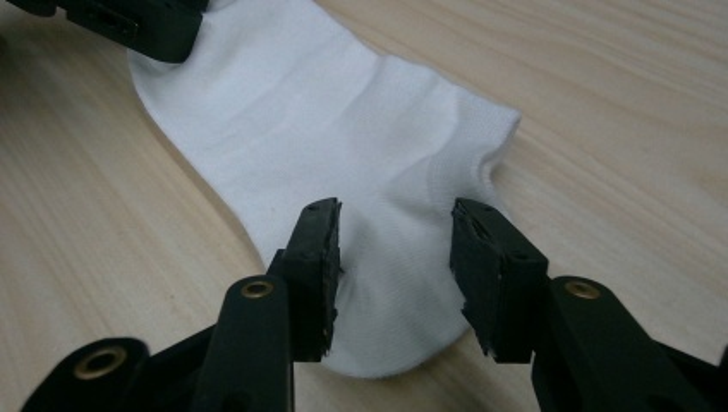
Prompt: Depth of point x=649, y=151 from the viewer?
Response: Point x=649, y=151 sits about 12.4 centimetres away.

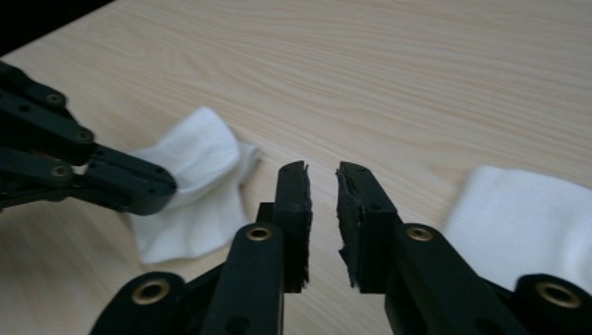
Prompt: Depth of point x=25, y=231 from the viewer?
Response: Point x=25, y=231 sits about 19.6 centimetres away.

